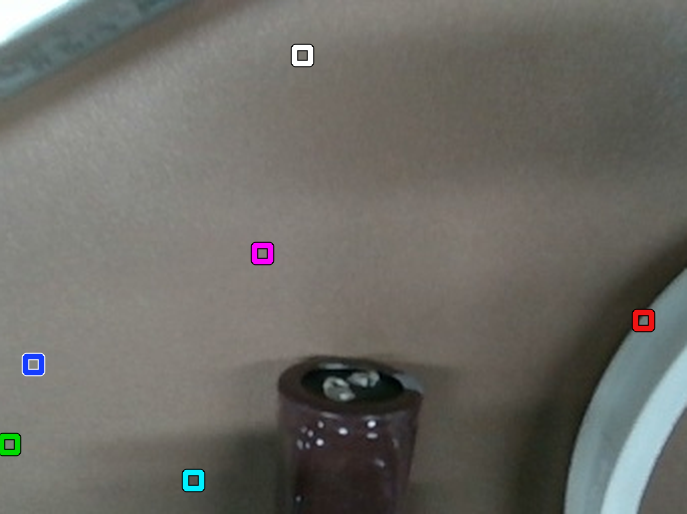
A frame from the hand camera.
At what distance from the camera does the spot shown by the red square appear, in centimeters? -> About 16.5 centimetres from the camera.
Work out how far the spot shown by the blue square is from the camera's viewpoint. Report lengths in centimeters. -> Approximately 17.6 centimetres.
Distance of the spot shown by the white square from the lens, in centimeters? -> Somewhere near 16.0 centimetres.
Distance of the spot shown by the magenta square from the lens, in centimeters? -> It's about 16.9 centimetres away.
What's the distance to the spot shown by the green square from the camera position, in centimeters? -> Its depth is about 18.1 centimetres.
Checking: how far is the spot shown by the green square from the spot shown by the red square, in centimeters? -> I'd say 14.7 centimetres.
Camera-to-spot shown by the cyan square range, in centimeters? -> 18.1 centimetres or so.
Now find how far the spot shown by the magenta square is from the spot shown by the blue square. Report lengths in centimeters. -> Straight line: 5.9 centimetres.
